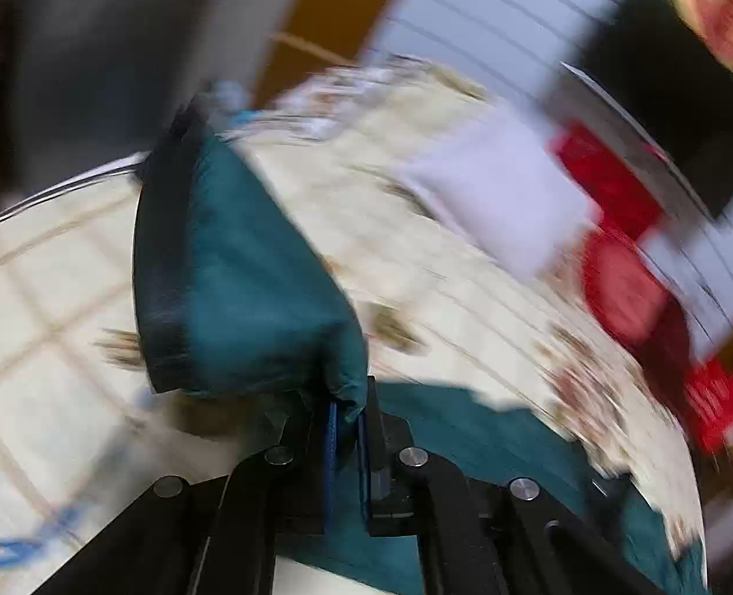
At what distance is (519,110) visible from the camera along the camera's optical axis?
90.0cm

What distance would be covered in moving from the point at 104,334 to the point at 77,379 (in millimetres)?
45

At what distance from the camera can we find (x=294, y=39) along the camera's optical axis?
0.94 metres

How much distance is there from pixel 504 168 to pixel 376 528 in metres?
0.77

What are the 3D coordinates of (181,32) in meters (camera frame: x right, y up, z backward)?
(-0.568, 0.831, -0.779)

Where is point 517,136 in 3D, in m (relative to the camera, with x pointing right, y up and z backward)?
(0.355, 0.372, -0.722)

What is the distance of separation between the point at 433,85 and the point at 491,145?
0.762ft

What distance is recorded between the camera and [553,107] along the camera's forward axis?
859 mm

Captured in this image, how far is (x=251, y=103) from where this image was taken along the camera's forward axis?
1120 millimetres

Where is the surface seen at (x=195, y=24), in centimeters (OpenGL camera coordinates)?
(-65.2, 107.0, -97.2)

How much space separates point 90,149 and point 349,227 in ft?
3.15

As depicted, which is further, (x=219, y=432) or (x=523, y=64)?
(x=523, y=64)

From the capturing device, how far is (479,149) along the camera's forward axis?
27.25 inches

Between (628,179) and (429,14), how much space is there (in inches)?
31.53

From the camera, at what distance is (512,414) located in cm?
32.7

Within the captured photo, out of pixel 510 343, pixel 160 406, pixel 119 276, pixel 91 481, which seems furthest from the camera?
pixel 510 343

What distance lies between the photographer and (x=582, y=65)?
68.6 cm

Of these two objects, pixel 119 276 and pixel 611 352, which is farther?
pixel 611 352

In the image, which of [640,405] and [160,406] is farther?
[640,405]

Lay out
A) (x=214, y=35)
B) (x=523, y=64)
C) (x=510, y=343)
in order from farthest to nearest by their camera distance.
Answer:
1. (x=214, y=35)
2. (x=523, y=64)
3. (x=510, y=343)

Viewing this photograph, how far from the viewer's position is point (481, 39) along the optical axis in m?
0.82

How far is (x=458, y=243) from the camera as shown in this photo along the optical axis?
65.1cm

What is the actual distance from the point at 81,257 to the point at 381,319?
313 mm
